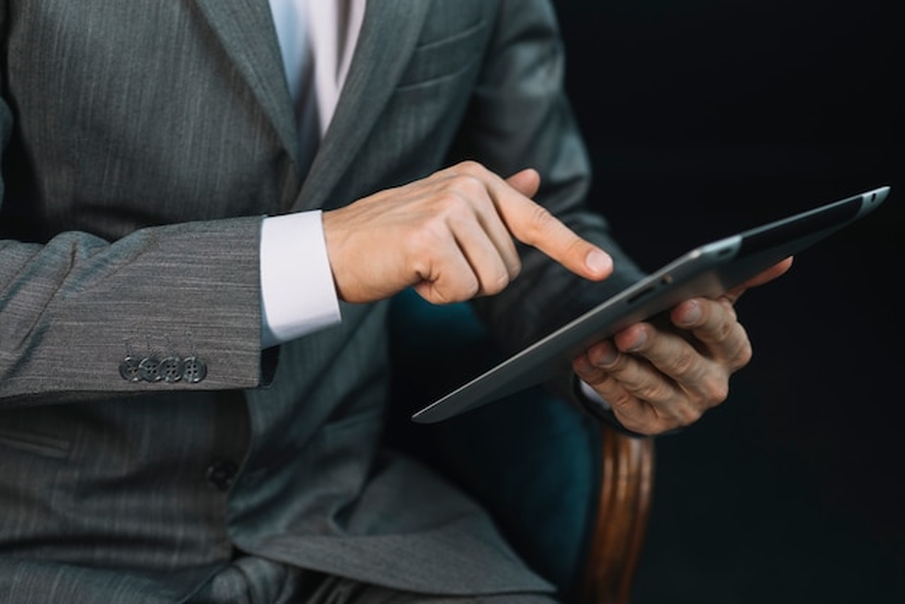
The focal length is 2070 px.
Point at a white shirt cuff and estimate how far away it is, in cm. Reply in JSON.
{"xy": [295, 278], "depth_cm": 116.6}
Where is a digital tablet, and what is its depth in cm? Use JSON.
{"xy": [655, 299], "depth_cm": 108.9}
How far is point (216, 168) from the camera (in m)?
1.281
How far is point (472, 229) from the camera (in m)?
1.126
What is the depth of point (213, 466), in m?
1.323
